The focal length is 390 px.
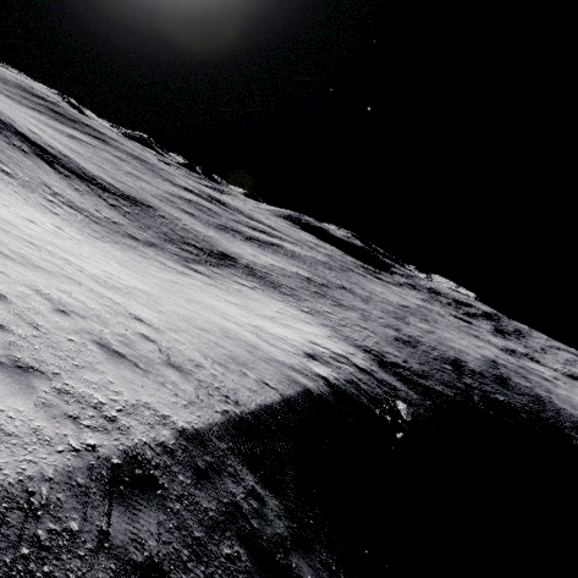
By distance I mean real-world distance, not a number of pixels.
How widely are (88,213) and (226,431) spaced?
97.3 ft

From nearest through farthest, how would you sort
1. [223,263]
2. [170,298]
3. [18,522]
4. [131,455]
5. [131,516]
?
[18,522]
[131,516]
[131,455]
[170,298]
[223,263]

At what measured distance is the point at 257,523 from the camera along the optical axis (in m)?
6.89

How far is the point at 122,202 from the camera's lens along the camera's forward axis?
1685 inches

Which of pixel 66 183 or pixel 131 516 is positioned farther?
pixel 66 183

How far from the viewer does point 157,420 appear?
628 cm

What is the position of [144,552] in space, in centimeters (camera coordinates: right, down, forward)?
(-159, 287, 441)

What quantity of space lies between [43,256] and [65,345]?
6.01 metres

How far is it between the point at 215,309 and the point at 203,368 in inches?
454

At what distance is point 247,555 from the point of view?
6077 millimetres

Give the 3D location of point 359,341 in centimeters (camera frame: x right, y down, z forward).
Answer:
(681, 502, 3976)

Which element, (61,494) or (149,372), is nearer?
(61,494)

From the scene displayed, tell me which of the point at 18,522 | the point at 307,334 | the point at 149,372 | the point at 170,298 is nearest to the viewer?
the point at 18,522

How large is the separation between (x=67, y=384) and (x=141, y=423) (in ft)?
3.99

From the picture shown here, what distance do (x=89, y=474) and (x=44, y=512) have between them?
0.73 meters

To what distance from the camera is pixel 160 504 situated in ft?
16.7

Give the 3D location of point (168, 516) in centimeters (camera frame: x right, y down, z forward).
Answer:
(-155, 285, 508)

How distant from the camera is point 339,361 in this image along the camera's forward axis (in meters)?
26.7

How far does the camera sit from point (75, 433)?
4.67m

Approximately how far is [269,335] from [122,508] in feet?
57.6

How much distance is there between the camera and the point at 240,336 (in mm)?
17187

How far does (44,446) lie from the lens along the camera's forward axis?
4.14 meters

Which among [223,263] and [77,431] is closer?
[77,431]
